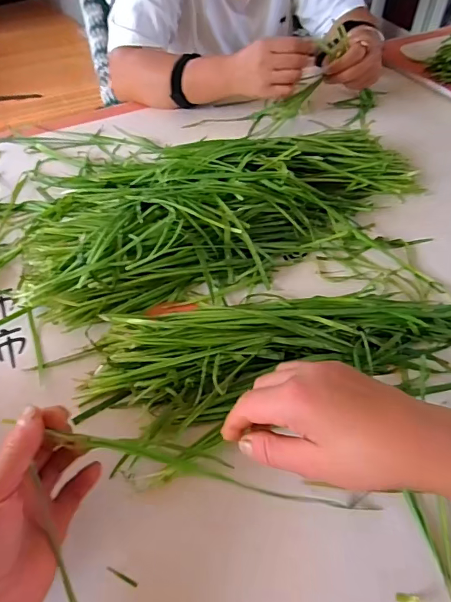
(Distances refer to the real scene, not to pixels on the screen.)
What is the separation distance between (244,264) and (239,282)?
0.066ft

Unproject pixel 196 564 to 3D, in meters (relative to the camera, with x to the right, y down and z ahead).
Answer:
(-0.021, 0.185, 0.317)

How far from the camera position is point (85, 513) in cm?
33.4

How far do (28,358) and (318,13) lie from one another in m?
0.829

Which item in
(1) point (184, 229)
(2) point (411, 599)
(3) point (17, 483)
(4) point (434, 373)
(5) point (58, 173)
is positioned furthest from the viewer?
(5) point (58, 173)

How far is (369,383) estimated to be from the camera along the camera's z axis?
0.266 metres

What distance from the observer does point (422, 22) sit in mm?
2134

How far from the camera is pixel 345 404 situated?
0.248 metres

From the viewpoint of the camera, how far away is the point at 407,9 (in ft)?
7.233

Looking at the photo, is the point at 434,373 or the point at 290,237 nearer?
the point at 434,373

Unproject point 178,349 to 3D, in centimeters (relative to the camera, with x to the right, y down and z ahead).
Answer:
(-4.2, 4.3, 39.3)

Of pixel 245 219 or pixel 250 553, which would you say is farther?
pixel 245 219

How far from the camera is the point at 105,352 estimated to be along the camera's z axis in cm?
39.5

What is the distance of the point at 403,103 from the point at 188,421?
0.639 metres

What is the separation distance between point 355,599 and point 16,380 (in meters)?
0.322

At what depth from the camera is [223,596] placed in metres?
0.307

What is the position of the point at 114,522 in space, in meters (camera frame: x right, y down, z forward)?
(-0.084, 0.166, 0.333)

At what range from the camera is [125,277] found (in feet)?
1.440

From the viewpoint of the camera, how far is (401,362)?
16.13 inches

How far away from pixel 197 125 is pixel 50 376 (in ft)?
1.526

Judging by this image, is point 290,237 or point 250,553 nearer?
point 250,553

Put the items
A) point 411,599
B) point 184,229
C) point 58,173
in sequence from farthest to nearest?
1. point 58,173
2. point 184,229
3. point 411,599

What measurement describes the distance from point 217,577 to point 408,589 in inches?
5.11
